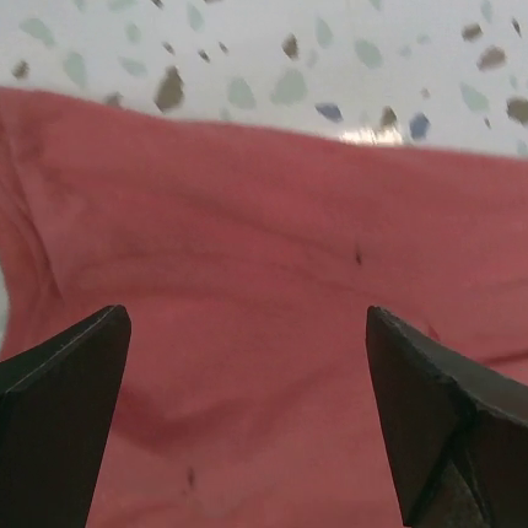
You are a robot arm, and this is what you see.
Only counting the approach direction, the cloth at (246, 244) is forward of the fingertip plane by 9.8 centimetres.
